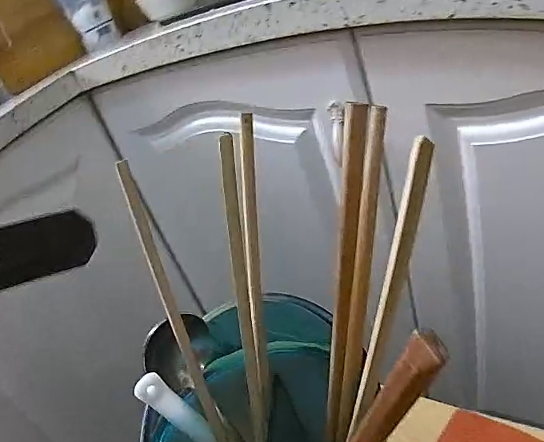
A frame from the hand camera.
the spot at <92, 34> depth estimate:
35.7 inches
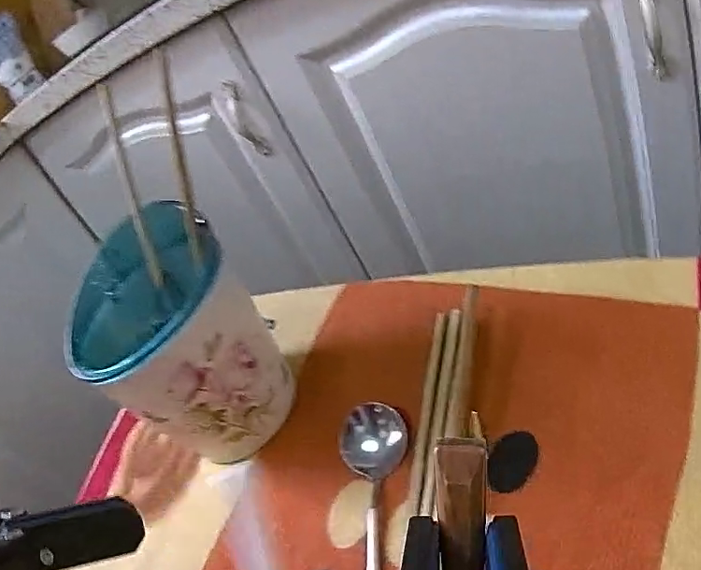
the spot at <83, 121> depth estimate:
28.8 inches
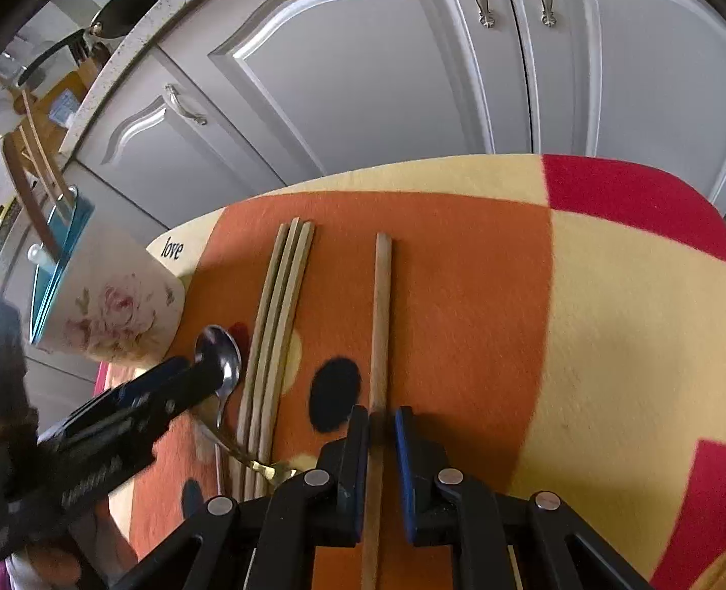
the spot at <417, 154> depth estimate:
18.0 inches
